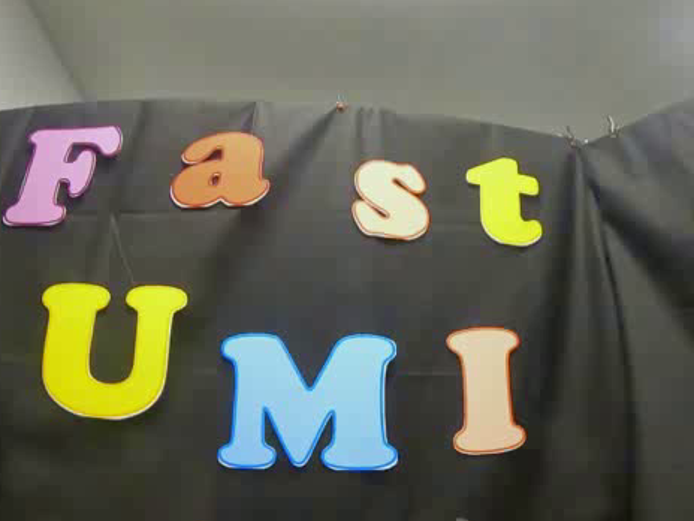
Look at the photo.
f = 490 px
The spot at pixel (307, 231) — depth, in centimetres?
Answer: 109.3 centimetres
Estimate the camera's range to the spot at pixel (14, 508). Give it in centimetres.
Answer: 71.2 centimetres
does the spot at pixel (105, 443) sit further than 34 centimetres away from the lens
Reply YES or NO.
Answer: YES
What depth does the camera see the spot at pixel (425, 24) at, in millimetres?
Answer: 2071 millimetres
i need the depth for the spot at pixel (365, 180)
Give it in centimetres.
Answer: 118.5 centimetres
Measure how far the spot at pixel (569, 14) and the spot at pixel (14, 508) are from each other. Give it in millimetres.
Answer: 2873 millimetres
